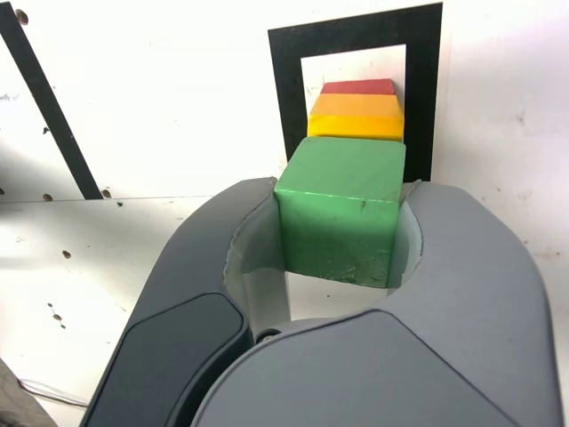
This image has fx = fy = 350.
what is distance of the red cube at pixel 357,86 to the camera
Give it in centimetres. Round it. Say it as you would aloud.
Twenty centimetres.
From the camera, how far is pixel 483,164 (centimetres)? Round it. Say it as you would aloud.
Twenty-two centimetres.
From this vantage point, how far off is the yellow cube at pixel 356,116 (centimetres)? Round it. Say it as you would aloud.
Fourteen centimetres.
What's the range from the camera to pixel 330,108 (centimetres)? Round it. Say it as you would aloud.
Sixteen centimetres.
Pixel 501,83 — depth (centimetres)? Round it. Say it as you would aloud.
Twenty centimetres.
